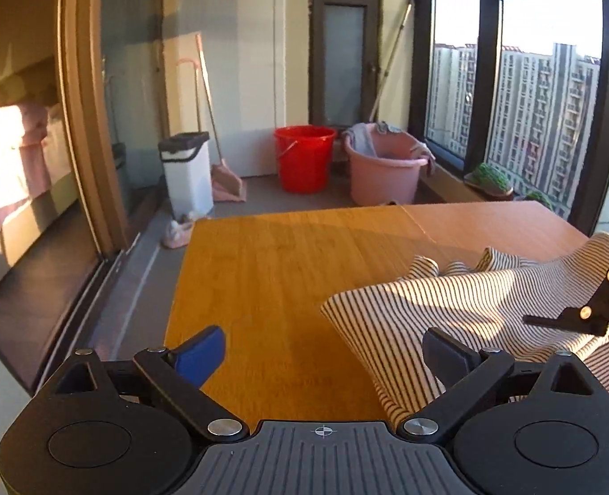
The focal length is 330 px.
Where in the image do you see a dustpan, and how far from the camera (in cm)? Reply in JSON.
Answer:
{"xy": [228, 183], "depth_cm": 168.9}

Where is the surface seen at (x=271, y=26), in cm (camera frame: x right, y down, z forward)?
(-19.5, -121.5, 153.1)

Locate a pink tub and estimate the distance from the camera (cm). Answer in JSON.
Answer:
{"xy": [383, 170], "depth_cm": 143.8}

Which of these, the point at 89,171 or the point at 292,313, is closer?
the point at 292,313

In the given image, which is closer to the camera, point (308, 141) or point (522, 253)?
point (522, 253)

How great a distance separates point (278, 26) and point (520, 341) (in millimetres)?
1897

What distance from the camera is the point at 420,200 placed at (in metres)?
1.556

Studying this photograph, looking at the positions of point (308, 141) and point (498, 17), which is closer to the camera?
point (498, 17)

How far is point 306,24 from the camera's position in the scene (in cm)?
156.7

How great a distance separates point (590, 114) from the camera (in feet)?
2.218

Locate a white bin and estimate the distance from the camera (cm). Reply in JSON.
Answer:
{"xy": [187, 170], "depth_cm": 134.5}

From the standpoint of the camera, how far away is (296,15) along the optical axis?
1.528 metres

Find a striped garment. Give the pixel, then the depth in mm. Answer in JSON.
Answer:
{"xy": [476, 312], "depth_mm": 189}

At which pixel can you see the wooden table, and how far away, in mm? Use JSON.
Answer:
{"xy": [276, 277], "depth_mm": 296}

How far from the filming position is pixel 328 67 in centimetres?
173.2

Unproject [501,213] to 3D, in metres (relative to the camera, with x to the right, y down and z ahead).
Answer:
(0.277, -0.049, 0.409)

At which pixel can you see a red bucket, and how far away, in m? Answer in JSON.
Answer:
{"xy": [305, 159], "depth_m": 1.630}

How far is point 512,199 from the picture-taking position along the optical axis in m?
1.125

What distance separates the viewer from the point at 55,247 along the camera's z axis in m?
1.261

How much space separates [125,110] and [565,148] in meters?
1.979

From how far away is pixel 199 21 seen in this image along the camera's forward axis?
1.448 meters

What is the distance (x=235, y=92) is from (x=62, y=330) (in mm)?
1478

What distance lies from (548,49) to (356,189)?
3.632 feet
